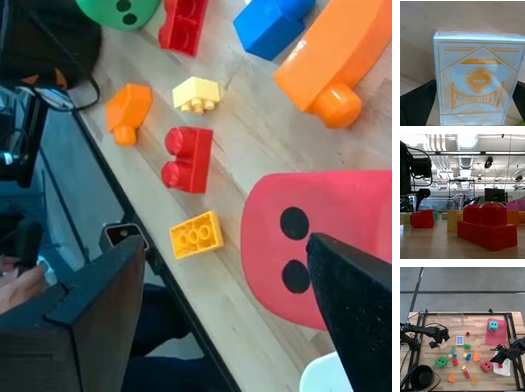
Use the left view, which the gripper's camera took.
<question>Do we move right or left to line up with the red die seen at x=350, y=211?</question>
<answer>right</answer>
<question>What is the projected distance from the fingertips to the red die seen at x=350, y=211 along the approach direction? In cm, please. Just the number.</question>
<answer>5.6</answer>
